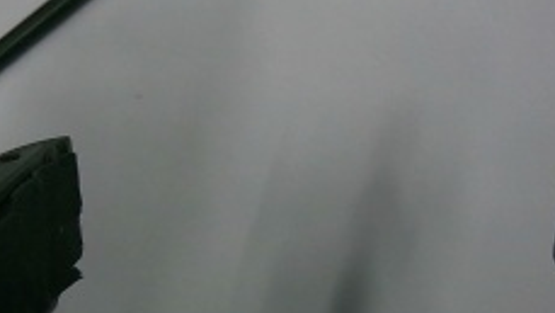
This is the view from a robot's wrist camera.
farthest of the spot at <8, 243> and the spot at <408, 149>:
spot at <408, 149>
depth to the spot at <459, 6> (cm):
16.6
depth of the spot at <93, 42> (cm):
16.6
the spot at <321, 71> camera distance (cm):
16.4
